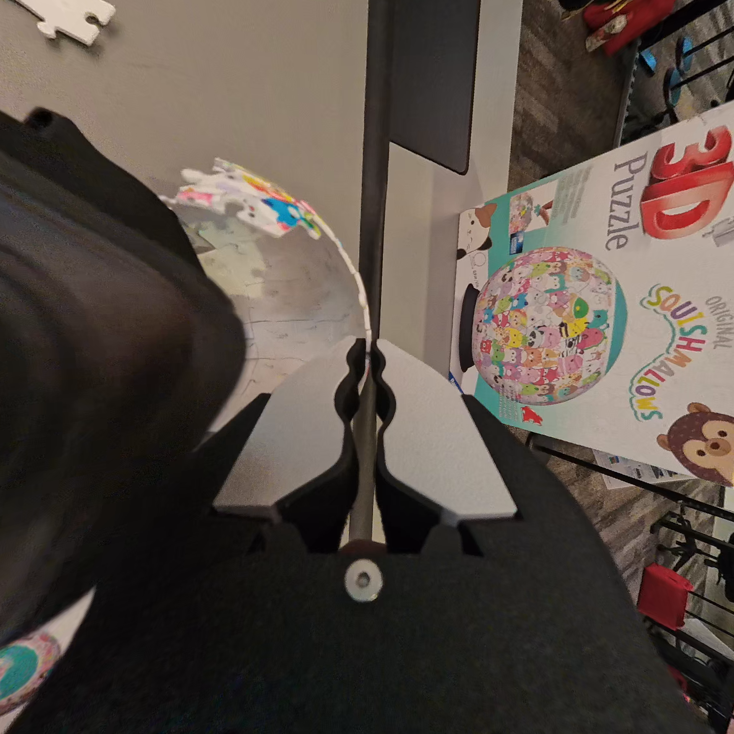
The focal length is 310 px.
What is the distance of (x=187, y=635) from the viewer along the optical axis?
4.3cm

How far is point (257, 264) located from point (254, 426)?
0.123m

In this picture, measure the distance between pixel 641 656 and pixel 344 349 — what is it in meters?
0.098

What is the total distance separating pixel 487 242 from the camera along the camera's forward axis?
270 millimetres

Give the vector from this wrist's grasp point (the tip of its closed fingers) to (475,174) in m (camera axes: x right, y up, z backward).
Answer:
(0.108, 0.179, -0.160)

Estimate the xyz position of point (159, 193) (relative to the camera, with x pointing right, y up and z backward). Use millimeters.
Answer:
(-116, 97, -172)

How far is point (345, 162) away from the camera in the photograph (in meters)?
0.229

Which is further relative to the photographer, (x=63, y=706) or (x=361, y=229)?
(x=361, y=229)

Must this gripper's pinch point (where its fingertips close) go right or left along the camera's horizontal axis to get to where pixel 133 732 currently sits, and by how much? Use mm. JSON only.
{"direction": "left", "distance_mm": 27}

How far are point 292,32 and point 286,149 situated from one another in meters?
0.072

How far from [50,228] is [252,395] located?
164 millimetres

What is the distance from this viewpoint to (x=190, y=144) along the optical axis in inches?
6.97

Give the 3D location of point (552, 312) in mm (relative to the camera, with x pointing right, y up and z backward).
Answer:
(136, 40, -226)

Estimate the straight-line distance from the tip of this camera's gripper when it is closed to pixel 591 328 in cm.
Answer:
16.3

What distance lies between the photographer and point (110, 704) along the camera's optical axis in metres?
0.038

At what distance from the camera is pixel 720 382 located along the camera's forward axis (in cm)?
15.6

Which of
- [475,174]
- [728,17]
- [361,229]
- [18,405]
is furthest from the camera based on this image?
[728,17]

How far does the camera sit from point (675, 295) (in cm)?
17.0

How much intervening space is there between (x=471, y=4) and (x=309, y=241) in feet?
1.050

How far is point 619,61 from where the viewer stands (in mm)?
1784

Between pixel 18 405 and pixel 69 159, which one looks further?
pixel 69 159

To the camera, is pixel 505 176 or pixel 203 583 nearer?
pixel 203 583

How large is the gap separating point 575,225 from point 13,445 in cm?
27.5

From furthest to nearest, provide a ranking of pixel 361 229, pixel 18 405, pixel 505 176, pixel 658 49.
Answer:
pixel 658 49, pixel 505 176, pixel 361 229, pixel 18 405

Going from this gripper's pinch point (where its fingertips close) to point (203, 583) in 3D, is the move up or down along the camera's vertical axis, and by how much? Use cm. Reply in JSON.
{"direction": "down", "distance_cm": 4.4}

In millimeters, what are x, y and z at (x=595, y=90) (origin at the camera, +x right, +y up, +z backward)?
(1235, 1500, -1668)

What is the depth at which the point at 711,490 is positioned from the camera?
12.550ft
